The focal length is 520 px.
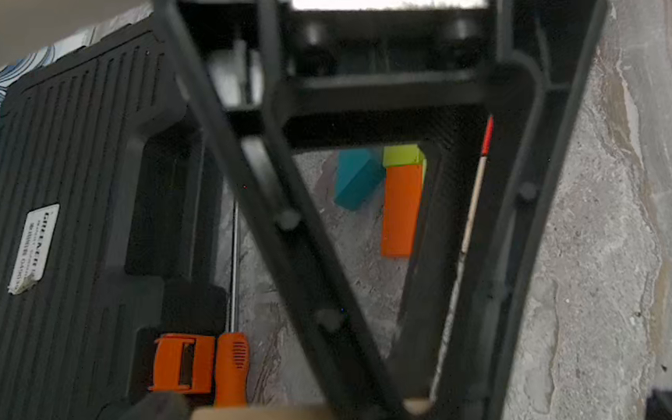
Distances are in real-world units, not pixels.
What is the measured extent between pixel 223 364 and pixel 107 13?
346 mm

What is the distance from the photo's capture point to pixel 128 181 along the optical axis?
44.2 cm

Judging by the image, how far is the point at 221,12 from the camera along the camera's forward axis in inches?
2.65

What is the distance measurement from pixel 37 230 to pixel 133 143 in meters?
0.114

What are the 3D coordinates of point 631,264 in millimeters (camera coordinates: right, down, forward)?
(172, 30, 289)

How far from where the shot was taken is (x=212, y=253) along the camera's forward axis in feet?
1.554

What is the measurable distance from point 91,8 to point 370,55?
0.057 meters

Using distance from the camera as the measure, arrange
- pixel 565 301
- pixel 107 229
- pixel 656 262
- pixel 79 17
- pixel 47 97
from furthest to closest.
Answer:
1. pixel 47 97
2. pixel 107 229
3. pixel 565 301
4. pixel 656 262
5. pixel 79 17

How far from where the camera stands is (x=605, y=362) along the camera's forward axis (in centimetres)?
28.7

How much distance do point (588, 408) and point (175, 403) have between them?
0.258 m

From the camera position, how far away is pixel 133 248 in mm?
423

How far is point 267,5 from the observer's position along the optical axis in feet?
0.216

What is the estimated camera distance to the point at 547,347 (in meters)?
0.307

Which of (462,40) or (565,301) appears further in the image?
(565,301)

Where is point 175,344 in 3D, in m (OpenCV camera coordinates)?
(-0.107, 0.083, 0.402)

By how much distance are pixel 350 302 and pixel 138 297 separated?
351 mm

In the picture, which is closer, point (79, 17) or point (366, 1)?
point (366, 1)

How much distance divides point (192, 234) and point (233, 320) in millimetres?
73

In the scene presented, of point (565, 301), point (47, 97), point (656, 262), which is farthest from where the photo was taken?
point (47, 97)

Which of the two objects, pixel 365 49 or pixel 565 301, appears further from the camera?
pixel 565 301

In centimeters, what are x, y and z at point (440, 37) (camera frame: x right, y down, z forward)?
(1.5, -2.3, 7.0)

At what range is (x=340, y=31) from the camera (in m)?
0.070

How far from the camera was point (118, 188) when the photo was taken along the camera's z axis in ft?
1.474
